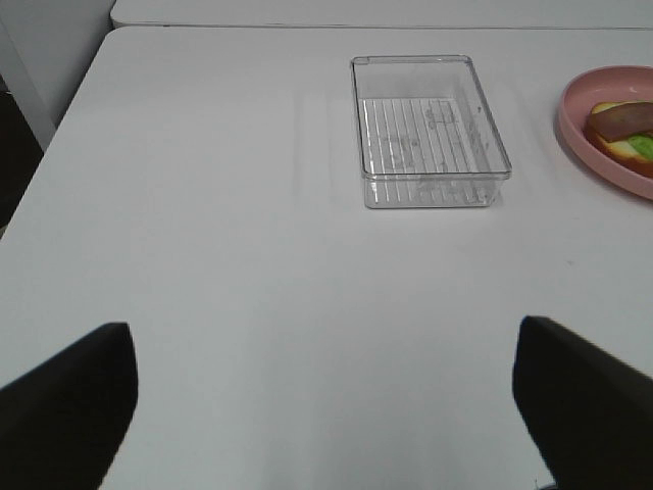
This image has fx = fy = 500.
Estimate depth: the point at x=112, y=44. No need to be exact.
Answer: 0.66 metres
Which is more close to camera, the point at x=421, y=255 or the point at x=337, y=161?
Answer: the point at x=421, y=255
Work out which of the point at x=268, y=471 and the point at x=550, y=361 is closer to the camera.
Answer: the point at x=550, y=361
I want to know how far the point at x=268, y=471 is from the point at x=337, y=161. No need to be exact.
Answer: 0.30 metres
Tell me the distance between the point at x=550, y=361 and the point at x=112, y=44. No need to be exact.
Answer: 0.69 metres
0.2 metres — is the point at x=98, y=421 closer than that to the camera? Yes or no?
Answer: yes
please estimate depth for the point at x=380, y=445
No need to be exact.
Answer: 0.34 metres
